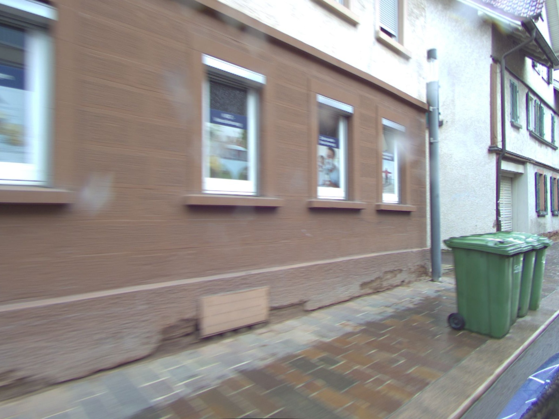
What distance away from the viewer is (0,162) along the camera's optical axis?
8.58ft

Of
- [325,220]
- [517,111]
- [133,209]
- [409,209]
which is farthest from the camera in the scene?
[517,111]

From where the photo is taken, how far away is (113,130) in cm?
300

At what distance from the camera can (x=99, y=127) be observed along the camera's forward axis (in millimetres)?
2922

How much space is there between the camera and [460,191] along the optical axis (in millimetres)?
11243

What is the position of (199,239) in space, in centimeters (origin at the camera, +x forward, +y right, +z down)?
(358, -83, 30)

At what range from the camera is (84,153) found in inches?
111

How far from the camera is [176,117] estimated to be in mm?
3432

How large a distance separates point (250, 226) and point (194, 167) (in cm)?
97

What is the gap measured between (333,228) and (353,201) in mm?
538

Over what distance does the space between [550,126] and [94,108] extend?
1835 centimetres

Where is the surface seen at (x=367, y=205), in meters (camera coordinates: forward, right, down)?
(5.73, 1.43, -0.06)

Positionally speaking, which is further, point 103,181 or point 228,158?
point 228,158

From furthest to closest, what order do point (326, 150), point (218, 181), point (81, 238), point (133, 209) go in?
point (326, 150) → point (218, 181) → point (133, 209) → point (81, 238)

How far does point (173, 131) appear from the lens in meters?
3.39

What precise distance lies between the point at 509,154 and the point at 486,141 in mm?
1158

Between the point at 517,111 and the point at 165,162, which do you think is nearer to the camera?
the point at 165,162

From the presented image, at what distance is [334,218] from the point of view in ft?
17.0

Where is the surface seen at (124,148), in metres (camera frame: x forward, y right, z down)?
(3.08, -1.41, -0.53)

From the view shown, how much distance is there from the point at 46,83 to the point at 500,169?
37.6ft

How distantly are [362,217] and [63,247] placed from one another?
4.27 meters

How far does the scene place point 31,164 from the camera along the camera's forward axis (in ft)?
9.03

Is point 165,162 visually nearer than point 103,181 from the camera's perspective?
No
